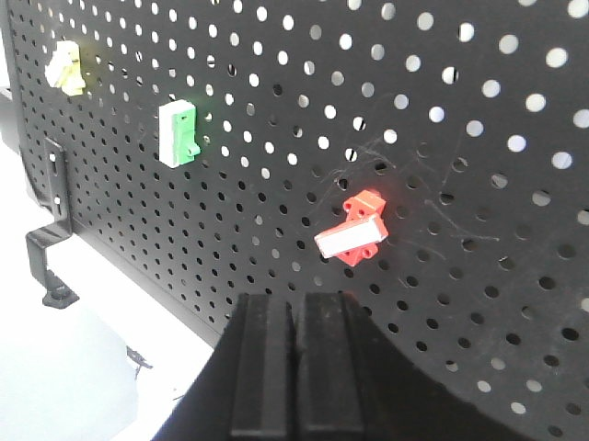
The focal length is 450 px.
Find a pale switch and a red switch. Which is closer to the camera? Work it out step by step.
Pale switch: pixel (67, 70), depth ≈ 32.7 cm
Red switch: pixel (354, 232), depth ≈ 21.5 cm
Depths: 21.5 < 32.7
Closer to the camera: red switch
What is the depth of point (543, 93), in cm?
16.5
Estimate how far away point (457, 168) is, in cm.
19.2
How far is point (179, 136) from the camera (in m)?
0.27
